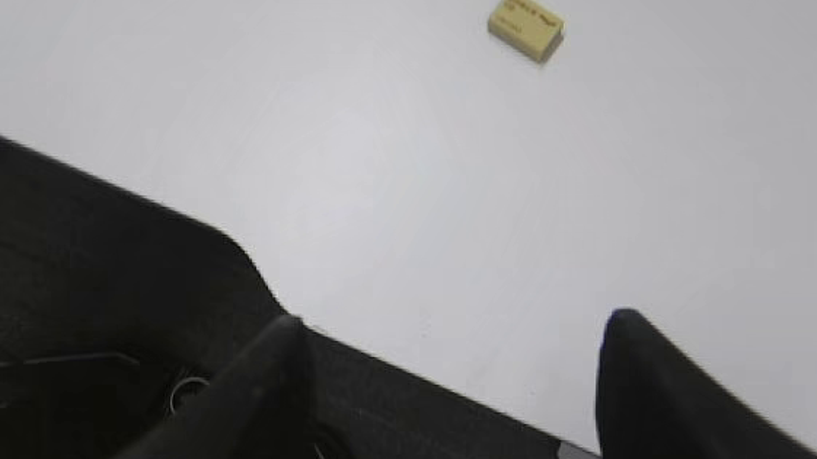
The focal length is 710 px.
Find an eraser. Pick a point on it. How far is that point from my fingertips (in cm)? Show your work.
Where the fingertips would meet: at (462, 368), depth ≈ 12.1 cm
Eraser: at (519, 19), depth ≈ 34.8 cm
Forward = object depth - fingertip depth = 34.8 - 12.1 = 22.7 cm
Right of the fingertips ≈ 2.5 cm
Down from the fingertips ≈ -12.2 cm
Total distance = √(forward² + right² + down²) = √(22.7² + 2.5² + (-12.2)²) = 25.9 cm
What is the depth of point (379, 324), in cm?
31.7
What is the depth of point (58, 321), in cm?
99.6
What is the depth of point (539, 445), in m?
1.00
